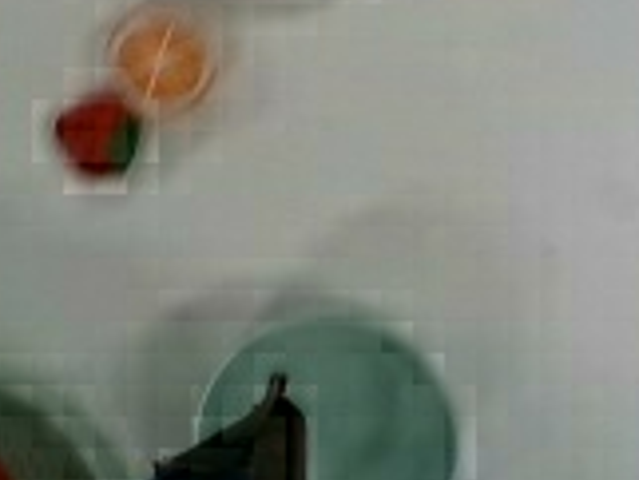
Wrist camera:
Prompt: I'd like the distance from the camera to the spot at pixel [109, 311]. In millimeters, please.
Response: 620mm.

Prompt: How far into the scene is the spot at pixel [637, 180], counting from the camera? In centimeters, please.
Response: 61.4cm.

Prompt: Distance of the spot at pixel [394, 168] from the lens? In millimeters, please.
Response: 617mm.

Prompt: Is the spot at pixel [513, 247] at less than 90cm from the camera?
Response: Yes.

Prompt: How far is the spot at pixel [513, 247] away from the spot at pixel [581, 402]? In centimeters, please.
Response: 8.5cm.

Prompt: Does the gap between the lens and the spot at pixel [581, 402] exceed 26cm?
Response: Yes.

